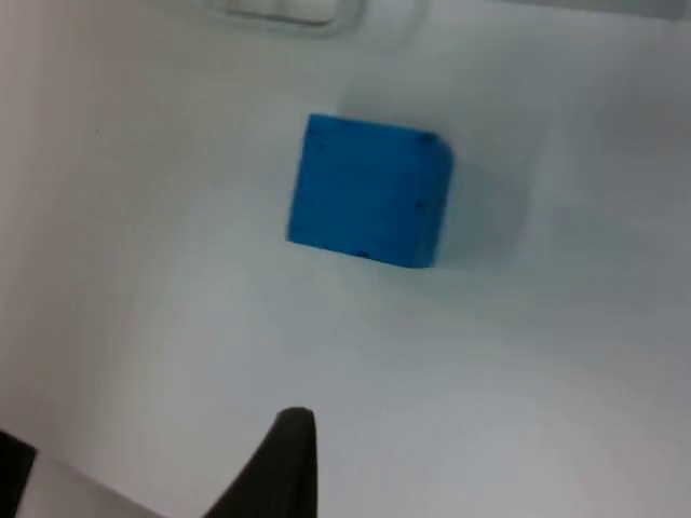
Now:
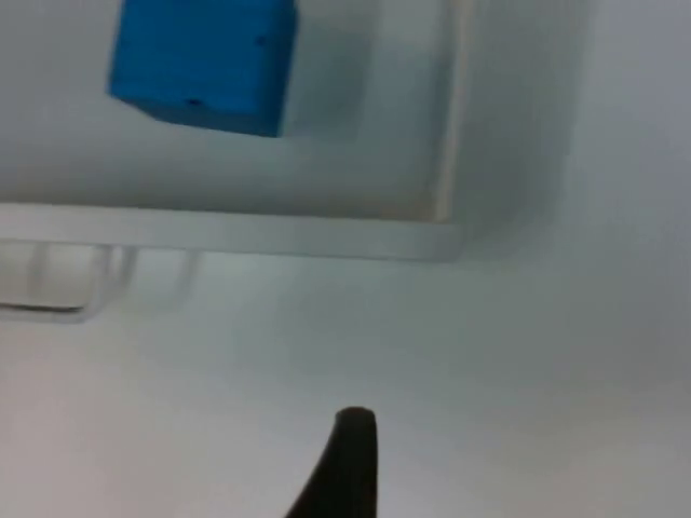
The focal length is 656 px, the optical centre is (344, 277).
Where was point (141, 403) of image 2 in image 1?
hidden
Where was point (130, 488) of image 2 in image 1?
hidden
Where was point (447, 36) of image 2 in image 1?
out of view
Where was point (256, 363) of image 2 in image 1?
[484, 107]
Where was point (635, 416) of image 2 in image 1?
out of view
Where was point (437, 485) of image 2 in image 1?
[654, 248]
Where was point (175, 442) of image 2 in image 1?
hidden
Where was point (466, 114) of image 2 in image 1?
out of view
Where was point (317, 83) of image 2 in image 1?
out of view
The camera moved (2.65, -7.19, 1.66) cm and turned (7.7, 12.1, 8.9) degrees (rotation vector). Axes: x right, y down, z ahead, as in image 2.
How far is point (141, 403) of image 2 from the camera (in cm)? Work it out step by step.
Match in image 1: hidden, so can't triangulate
Estimated depth ≈ 27.1 cm
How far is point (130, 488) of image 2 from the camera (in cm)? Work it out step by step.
Match in image 1: hidden, so can't triangulate
Estimated depth ≈ 26.9 cm
